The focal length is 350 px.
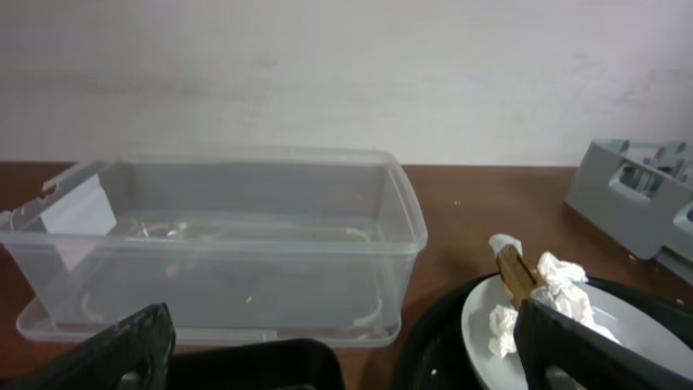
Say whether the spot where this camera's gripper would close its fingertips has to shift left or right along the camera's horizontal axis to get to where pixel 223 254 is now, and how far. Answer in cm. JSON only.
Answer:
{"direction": "left", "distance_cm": 8.6}

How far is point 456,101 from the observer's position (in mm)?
608

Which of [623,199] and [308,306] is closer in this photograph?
[308,306]

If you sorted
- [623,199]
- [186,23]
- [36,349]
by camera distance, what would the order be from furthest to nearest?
[186,23]
[623,199]
[36,349]

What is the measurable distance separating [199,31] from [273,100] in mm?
140

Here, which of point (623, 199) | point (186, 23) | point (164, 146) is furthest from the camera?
point (164, 146)

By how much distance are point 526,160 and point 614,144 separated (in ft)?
0.543

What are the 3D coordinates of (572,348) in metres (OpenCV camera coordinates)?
(0.047, 0.032, 0.072)

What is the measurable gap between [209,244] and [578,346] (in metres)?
0.225

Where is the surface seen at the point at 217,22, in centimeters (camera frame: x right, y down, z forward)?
(-18.8, -25.1, 50.5)

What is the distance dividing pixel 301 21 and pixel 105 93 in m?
0.318

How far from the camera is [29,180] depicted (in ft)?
1.695

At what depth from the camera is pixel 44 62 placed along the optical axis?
0.501 m

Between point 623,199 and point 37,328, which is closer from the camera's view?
point 37,328

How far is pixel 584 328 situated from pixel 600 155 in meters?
0.541

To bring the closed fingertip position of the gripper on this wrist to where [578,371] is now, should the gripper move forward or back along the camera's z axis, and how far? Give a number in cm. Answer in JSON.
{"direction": "back", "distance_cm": 2.4}

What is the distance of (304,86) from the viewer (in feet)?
1.849

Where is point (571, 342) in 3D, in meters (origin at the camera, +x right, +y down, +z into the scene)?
(0.047, 0.031, 0.073)

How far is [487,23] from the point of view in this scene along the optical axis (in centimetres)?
55.4

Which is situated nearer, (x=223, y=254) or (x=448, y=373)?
(x=223, y=254)

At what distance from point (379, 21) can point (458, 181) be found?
0.950ft

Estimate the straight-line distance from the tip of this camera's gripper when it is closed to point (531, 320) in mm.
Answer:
48

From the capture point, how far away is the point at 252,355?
24.6cm

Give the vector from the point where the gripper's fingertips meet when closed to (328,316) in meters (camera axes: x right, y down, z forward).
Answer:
(-0.015, 0.070, 0.205)

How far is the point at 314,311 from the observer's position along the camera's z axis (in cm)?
29.5

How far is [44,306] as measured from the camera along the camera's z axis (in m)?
0.279

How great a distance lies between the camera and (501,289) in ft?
1.115
